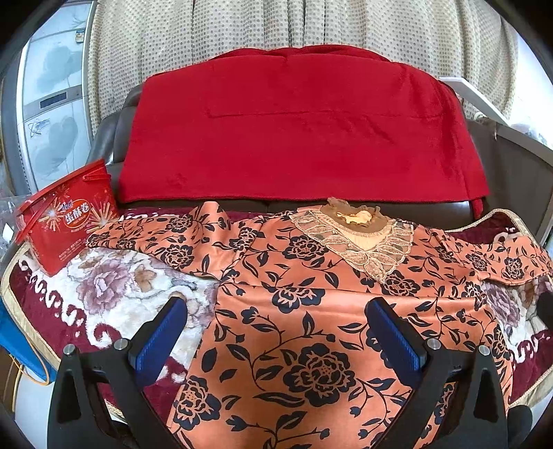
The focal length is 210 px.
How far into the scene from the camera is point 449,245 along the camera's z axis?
34.3cm

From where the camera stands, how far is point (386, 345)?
80 mm

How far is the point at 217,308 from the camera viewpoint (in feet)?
0.881

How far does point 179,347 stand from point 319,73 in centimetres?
68.0

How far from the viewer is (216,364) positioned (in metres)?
0.202

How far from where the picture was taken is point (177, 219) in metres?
0.430

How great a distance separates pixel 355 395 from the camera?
15.4 centimetres

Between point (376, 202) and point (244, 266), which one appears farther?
point (376, 202)

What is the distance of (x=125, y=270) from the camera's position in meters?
0.306

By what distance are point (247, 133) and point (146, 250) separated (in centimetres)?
37.5

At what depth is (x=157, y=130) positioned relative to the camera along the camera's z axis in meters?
0.537

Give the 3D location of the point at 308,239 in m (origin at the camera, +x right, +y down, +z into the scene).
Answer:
(0.056, 0.009, 0.361)

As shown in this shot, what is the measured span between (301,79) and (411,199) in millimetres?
429

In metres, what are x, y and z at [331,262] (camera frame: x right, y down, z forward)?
(0.083, 0.042, 0.308)

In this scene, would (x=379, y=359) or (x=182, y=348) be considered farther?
(x=182, y=348)

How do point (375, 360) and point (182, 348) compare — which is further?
point (182, 348)

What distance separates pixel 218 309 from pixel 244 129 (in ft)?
1.461

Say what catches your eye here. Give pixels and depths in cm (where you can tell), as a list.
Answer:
- red throw [294,131]: 48.5 cm
- red snack tin [69,221]
- plush floral blanket [114,294]: 26.2 cm
